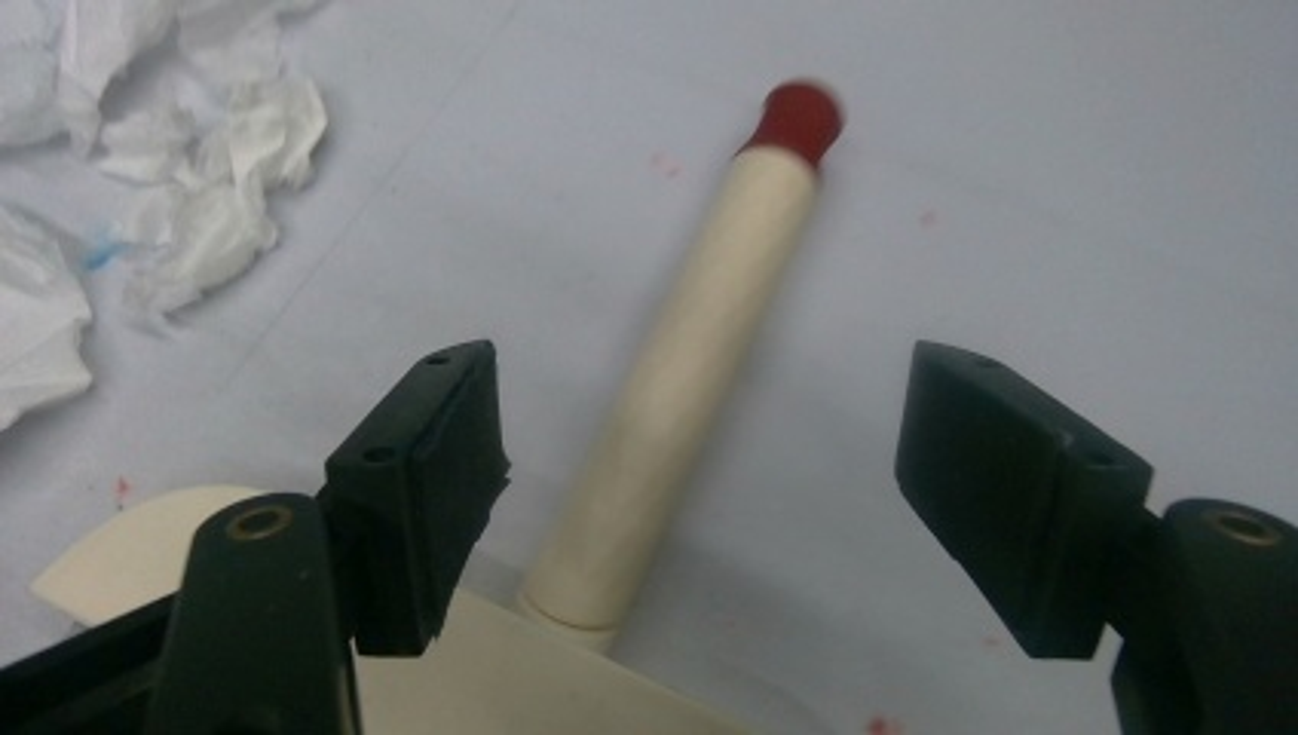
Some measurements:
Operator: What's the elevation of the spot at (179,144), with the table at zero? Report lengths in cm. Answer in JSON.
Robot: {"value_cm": 0.0}
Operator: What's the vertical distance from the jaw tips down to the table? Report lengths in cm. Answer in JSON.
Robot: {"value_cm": 3.8}
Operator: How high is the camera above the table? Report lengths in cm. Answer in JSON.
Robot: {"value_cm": 14.3}
